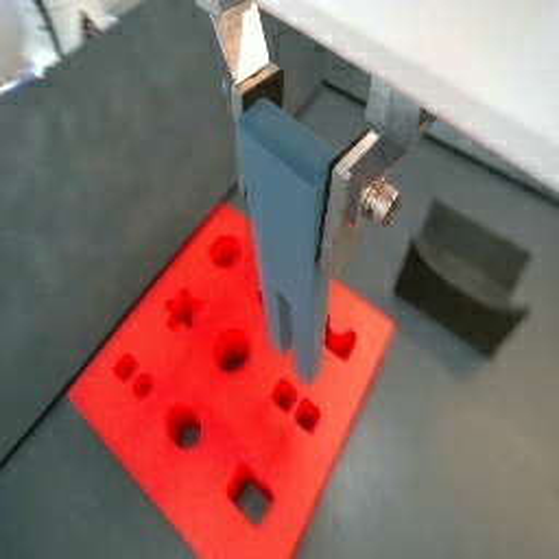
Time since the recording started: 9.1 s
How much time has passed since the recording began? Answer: 9.1 seconds have passed since the recording began.
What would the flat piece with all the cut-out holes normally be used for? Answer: It looks like it is meant for fitting matching pegs or shaped parts into its holes.
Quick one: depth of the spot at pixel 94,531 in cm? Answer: The camera is 31.6 centimetres from the spot at pixel 94,531.
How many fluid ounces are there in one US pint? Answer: There are 16 US fluid ounces in one US pint.
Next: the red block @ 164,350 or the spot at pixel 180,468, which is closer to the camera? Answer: The spot at pixel 180,468 is closer.
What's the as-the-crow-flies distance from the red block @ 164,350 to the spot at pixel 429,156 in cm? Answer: They're about 43.9 centimetres apart.
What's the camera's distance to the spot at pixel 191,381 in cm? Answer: It's about 32.4 centimetres away.
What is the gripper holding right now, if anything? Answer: The gripper is holding a blue-grey piece with two prongs pointing downward.
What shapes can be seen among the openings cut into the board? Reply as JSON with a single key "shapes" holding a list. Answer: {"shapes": ["round", "square", "hexagonal", "flower-like"]}
